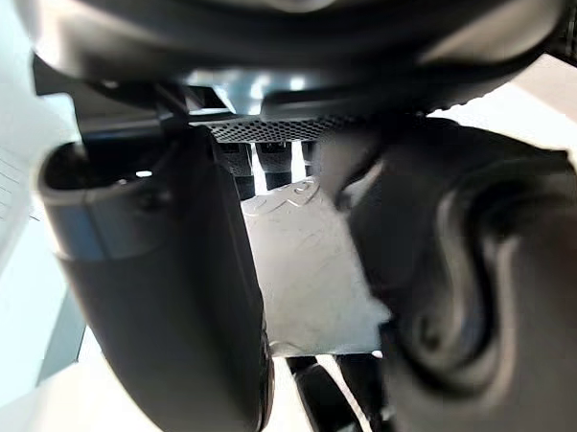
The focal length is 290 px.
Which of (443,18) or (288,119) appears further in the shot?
(288,119)

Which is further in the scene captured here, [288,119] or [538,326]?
[288,119]

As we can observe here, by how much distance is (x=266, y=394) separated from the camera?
8.1 cm

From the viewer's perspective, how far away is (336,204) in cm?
7.1

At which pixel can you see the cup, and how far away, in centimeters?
[304,269], 10.3 centimeters

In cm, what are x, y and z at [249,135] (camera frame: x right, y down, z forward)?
(-1.2, -2.4, 9.0)

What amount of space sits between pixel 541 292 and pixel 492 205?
11 mm

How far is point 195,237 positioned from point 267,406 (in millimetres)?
62

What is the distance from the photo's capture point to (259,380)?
7.4cm

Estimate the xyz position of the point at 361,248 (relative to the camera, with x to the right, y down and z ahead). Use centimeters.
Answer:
(1.6, 0.7, 6.2)

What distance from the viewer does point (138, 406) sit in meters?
0.062

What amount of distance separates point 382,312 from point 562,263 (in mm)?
69

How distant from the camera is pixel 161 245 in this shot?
0.046 m

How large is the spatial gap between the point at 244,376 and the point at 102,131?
58 millimetres

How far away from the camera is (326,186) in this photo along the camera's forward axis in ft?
0.254

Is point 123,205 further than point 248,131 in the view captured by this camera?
No

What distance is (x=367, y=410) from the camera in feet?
0.340

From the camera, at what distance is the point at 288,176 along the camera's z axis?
13.0 cm
